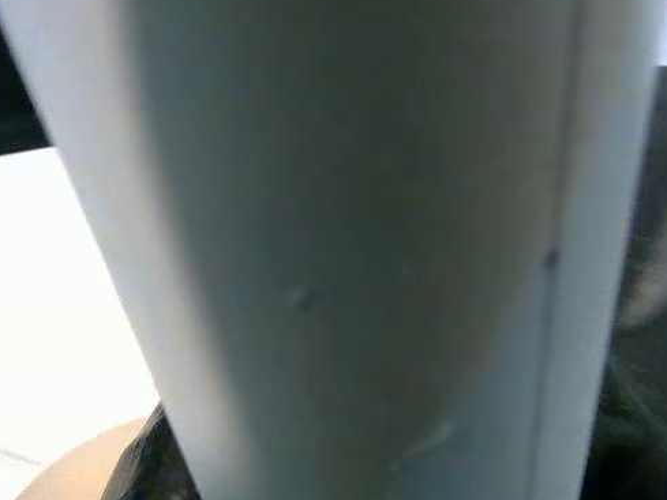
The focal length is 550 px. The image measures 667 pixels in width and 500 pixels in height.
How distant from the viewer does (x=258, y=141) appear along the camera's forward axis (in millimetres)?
44

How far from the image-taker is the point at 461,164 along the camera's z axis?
47mm

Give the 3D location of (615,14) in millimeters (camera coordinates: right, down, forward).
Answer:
(40, -34, 80)

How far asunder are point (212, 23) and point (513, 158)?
0.028m

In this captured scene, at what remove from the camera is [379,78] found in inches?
1.67

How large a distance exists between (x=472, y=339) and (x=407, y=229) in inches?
0.56

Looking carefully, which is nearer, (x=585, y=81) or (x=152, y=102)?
(x=152, y=102)

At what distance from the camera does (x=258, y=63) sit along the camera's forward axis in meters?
0.042

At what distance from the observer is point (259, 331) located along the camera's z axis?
51 millimetres

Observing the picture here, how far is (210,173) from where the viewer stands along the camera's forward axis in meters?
0.045

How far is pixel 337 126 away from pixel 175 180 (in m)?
0.014

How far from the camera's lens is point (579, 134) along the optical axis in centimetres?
7.6

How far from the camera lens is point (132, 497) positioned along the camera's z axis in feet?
0.197

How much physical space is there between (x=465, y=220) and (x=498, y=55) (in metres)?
0.014

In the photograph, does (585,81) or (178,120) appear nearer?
(178,120)

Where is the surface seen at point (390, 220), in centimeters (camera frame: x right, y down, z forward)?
(0.5, -0.3, 4.7)

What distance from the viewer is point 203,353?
2.15 inches

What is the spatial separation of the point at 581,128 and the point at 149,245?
0.194ft

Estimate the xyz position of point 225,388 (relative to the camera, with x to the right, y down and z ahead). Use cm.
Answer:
(-1.1, 1.4, 5.6)

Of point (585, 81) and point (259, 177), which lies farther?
point (585, 81)
